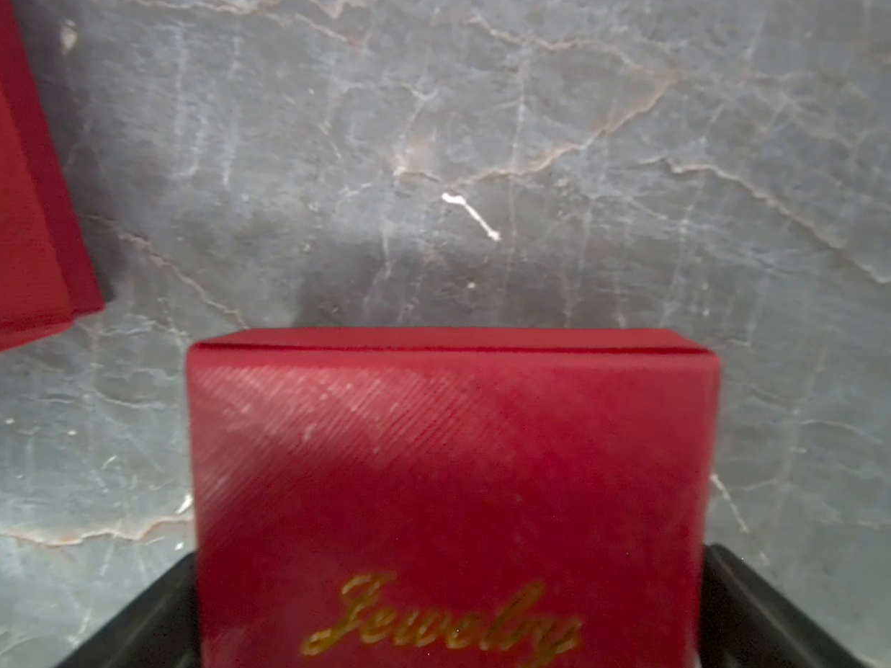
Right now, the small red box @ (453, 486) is 0.031 metres from the gripper tips.
